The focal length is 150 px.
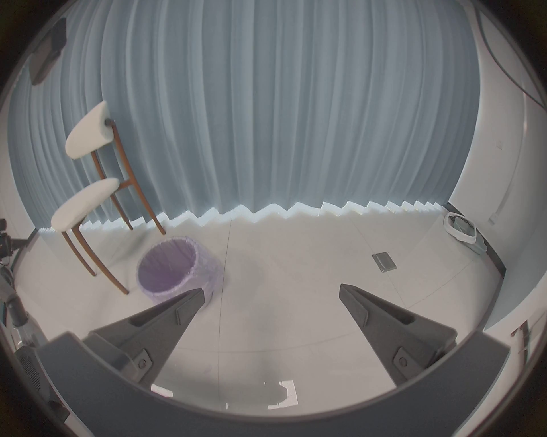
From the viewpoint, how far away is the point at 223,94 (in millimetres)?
531

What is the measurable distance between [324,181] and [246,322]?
0.830 metres

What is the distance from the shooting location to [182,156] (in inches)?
25.45

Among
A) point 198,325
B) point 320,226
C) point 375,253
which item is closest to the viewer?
point 198,325

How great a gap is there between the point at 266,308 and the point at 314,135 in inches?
32.57

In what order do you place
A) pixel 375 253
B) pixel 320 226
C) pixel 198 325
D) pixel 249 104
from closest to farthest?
pixel 198 325
pixel 249 104
pixel 375 253
pixel 320 226

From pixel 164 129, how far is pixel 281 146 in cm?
65.8

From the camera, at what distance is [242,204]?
965mm

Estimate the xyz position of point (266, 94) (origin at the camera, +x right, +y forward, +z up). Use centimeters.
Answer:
(-2.9, 54.4, 55.9)

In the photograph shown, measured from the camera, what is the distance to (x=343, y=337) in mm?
408

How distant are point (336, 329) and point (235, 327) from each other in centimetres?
36.8

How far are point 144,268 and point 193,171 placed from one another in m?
0.561

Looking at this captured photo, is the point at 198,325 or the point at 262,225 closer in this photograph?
the point at 198,325

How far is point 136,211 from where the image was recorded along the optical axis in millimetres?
807

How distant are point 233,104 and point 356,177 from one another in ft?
2.681

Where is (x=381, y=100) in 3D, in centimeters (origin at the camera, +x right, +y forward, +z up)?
(56.3, 52.2, 61.1)

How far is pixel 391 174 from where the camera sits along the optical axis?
2.663 ft

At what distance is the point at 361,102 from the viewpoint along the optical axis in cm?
54.7

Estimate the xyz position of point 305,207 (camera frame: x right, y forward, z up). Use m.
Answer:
(0.230, 1.013, 0.079)

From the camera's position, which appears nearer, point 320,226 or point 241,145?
point 241,145

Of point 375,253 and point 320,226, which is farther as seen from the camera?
point 320,226

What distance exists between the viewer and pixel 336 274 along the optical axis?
2.005 feet

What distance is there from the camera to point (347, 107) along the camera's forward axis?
1.896ft
